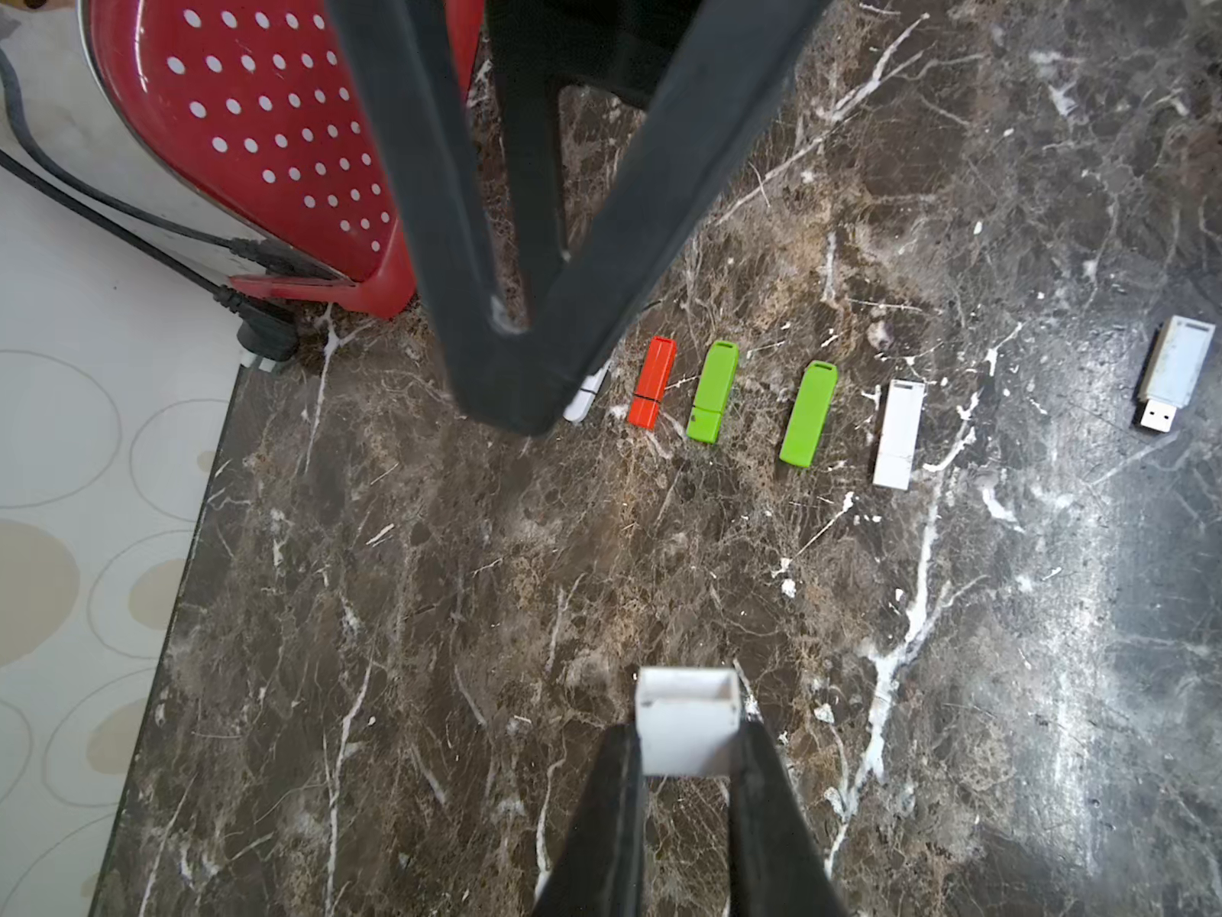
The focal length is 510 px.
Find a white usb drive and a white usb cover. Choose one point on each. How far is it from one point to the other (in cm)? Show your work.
White usb drive: at (1170, 374), depth ~ 25.0 cm
White usb cover: at (684, 721), depth ~ 8.9 cm
Offset across the image ~ 25.1 cm
Depth offset = 25.0 - 8.9 = 16.1 cm
Total distance = sqrt(offset across the image**2 + depth offset**2) = sqrt(25.1**2 + 16.1**2) = 29.8 cm
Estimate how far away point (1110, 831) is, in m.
0.235
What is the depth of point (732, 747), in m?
0.089
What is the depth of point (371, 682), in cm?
35.9
